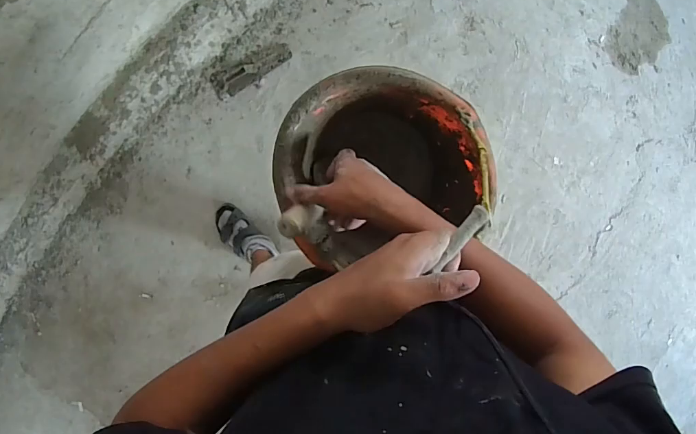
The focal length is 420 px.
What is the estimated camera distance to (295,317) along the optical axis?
0.336 meters

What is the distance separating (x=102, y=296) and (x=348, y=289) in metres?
1.426

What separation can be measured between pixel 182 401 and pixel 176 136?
4.055 feet

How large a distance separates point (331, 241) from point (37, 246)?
1.412 meters

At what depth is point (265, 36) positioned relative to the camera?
135.5cm

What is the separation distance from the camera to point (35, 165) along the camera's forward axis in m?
1.178

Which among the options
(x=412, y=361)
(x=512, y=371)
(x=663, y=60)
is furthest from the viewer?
(x=663, y=60)

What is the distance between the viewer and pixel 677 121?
139.4 cm

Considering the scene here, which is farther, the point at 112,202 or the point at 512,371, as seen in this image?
the point at 112,202

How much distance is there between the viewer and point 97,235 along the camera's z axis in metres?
1.381

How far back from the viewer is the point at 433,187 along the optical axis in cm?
66.4

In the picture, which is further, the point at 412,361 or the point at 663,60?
the point at 663,60

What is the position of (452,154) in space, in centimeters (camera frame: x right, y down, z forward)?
(16.0, -9.7, 63.2)

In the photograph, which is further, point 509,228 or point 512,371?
point 509,228

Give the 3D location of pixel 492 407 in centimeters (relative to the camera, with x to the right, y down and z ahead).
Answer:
(10.2, 12.7, 25.7)

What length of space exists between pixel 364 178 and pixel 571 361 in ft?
0.963

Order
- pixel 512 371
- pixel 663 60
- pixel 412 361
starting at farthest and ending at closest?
pixel 663 60 > pixel 412 361 > pixel 512 371

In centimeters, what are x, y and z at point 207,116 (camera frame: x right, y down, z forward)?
(-47.8, -35.5, 138.1)

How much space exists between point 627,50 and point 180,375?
6.062ft

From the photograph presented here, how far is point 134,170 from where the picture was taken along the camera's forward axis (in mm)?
1375

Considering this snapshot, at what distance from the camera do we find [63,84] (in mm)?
1022

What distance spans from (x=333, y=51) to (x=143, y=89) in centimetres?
66.5

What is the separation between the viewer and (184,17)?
1256 millimetres
